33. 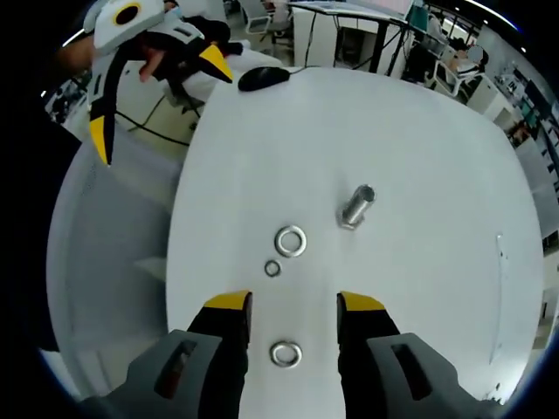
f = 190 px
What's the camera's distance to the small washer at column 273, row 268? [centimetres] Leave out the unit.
19.2
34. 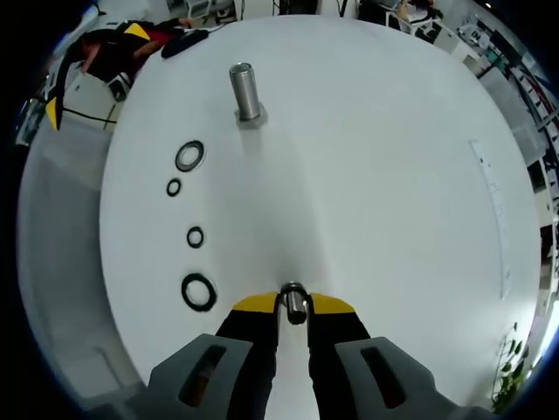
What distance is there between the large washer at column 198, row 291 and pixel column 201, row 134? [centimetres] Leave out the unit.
15.1
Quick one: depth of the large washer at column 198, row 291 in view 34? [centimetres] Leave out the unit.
13.4
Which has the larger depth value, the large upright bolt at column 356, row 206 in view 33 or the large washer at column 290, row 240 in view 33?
large washer
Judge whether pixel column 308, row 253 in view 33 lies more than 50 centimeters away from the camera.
no
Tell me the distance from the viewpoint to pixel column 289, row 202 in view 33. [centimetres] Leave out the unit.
21.8
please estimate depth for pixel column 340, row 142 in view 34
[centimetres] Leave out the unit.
16.3
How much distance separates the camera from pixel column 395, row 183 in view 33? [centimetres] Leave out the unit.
22.1
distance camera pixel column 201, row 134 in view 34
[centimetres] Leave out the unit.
16.6
